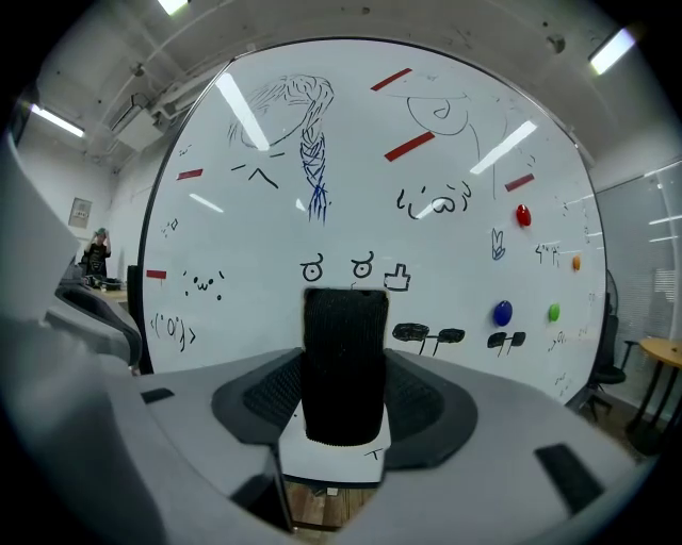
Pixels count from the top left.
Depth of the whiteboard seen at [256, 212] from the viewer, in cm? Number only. 15.1
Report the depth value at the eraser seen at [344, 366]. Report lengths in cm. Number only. 8.1
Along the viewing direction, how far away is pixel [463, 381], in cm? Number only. 4.5
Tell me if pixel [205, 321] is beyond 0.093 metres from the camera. Yes.
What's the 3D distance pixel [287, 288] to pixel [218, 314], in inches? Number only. 3.5
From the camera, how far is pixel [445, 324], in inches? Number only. 5.6
